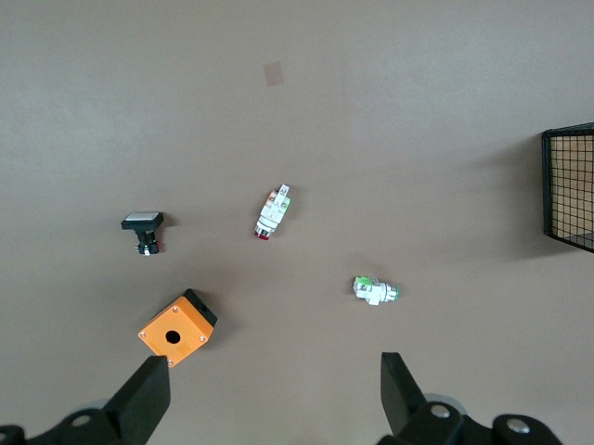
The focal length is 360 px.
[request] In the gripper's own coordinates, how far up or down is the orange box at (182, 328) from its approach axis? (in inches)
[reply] down: 4.4 inches
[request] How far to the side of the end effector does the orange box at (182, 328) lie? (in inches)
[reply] left: 6.2 inches
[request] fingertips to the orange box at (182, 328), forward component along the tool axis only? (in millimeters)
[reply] 336 millimeters
